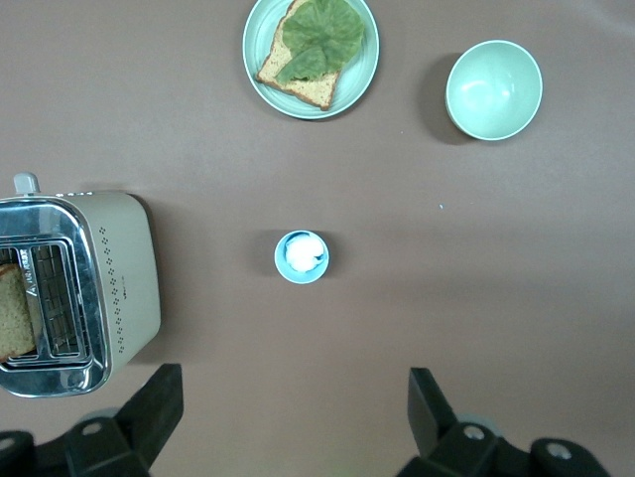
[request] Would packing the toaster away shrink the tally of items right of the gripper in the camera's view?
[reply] no
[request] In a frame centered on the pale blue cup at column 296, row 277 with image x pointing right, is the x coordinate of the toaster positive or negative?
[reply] negative
